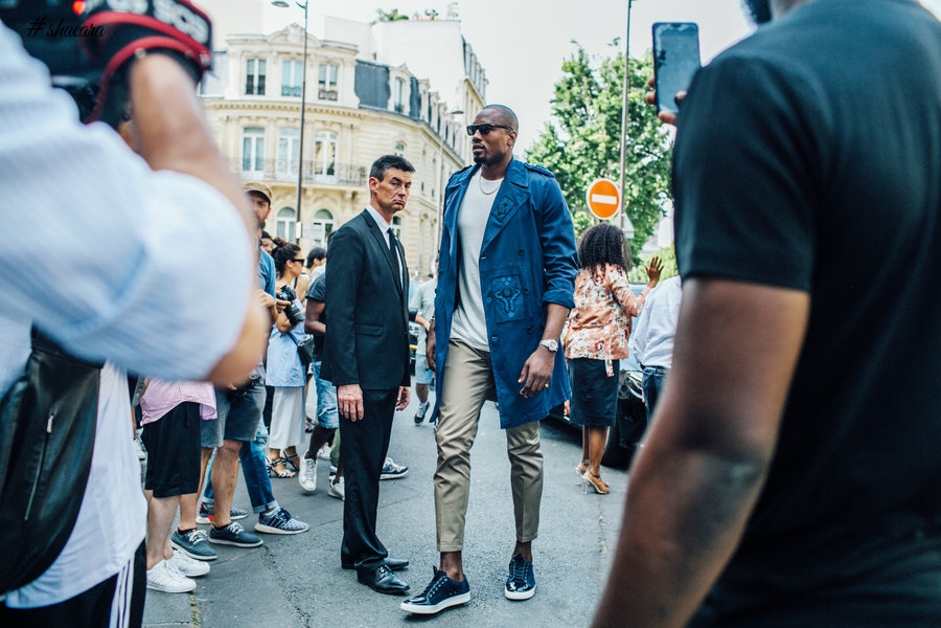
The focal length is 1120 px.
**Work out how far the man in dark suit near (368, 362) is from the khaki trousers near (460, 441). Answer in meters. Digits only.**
0.596

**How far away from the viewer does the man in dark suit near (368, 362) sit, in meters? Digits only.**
4.860

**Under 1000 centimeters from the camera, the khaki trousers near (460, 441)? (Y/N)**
Y

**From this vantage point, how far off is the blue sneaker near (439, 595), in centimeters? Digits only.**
436.7

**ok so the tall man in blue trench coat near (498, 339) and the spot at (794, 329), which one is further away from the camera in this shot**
tall man in blue trench coat near (498, 339)

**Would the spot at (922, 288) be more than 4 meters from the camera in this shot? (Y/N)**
N

